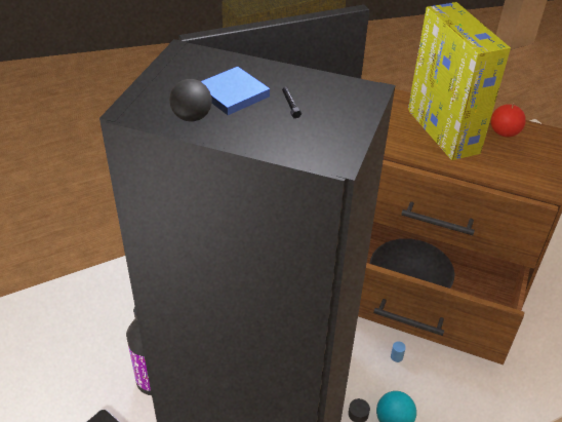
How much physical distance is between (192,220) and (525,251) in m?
0.724

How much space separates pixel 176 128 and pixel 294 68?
0.159m

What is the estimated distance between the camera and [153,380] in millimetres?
955

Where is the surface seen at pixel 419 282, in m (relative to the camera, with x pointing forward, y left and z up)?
(1.209, -0.243, -0.125)

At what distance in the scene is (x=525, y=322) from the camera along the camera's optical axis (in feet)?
4.388

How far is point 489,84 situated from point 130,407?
804mm

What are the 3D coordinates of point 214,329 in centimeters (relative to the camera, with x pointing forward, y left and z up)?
(82.1, 7.9, -14.0)

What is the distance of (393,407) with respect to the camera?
112.4 centimetres

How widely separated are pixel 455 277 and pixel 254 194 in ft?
2.815

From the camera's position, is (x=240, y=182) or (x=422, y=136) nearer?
(x=240, y=182)

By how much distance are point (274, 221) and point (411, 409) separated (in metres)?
0.600

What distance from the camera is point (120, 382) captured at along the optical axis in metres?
1.217

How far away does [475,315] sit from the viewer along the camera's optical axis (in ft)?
3.946

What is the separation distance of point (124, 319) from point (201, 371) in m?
0.467

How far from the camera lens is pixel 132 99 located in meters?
0.686

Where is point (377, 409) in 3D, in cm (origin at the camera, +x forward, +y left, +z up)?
(114.5, -16.1, -32.8)

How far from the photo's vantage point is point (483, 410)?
3.924 ft

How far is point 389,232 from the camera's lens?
1453mm

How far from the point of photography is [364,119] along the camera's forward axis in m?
0.670
